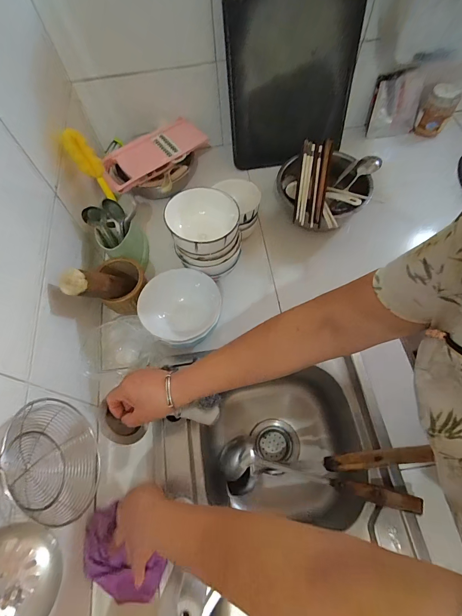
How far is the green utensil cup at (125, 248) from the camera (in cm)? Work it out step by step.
Endpoints: (96, 241), (148, 241)
True size ≈ 10.9 cm
Size in pixels = 148 - 96 = 52 px
Focal length ≈ 310 px
Depth = focal length · true size / size in pixels = 310 · 10.9 / 52 = 65.0 cm
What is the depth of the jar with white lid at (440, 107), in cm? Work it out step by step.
Endpoints: (453, 84), (421, 137)
True size ≈ 15.6 cm
Size in pixels = √((453 - 421)² + (137 - 84)²) = 62 px
Depth = focal length · true size / size in pixels = 310 · 15.6 / 62 = 78.0 cm
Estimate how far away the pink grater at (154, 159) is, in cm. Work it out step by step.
Endpoints: (105, 179), (198, 128)
True size ≈ 25.4 cm
Size in pixels = √((198 - 105)² + (179 - 128)²) = 106 px
Depth = focal length · true size / size in pixels = 310 · 25.4 / 106 = 74.3 cm
